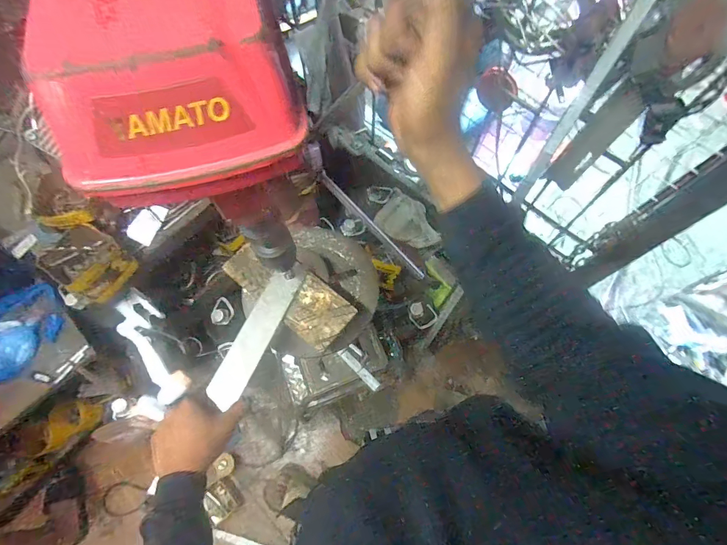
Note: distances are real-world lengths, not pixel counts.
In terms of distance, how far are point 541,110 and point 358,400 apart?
1.166 m

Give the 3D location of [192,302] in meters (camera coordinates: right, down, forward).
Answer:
(-0.530, 0.092, 1.148)

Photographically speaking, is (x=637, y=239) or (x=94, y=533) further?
(x=94, y=533)

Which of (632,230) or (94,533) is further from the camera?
(94,533)

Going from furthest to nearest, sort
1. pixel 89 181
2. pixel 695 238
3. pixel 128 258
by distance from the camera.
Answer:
1. pixel 695 238
2. pixel 128 258
3. pixel 89 181

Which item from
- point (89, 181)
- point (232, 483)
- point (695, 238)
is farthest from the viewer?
point (695, 238)

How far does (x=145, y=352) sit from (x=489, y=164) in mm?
1032

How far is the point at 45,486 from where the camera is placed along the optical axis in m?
1.219

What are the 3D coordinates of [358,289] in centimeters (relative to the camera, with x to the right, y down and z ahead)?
(-0.8, 3.2, 68.7)

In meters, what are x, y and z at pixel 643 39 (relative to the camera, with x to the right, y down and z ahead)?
(0.409, -0.341, 0.542)

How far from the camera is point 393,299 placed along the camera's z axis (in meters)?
1.249

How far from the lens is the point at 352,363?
39.77 inches

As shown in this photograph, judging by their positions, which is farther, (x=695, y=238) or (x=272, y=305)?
(x=695, y=238)

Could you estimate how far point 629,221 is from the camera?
939 mm

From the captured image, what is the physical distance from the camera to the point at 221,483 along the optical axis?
1.317m

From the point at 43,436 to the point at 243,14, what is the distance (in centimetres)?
148.2

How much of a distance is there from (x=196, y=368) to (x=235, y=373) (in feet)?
2.298

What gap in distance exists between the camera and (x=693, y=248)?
1.751 meters

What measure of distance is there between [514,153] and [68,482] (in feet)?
5.852

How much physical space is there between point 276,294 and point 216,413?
193 mm

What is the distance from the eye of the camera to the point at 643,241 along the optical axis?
934mm

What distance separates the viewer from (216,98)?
22.0 centimetres

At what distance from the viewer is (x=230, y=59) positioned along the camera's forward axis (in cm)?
21.2
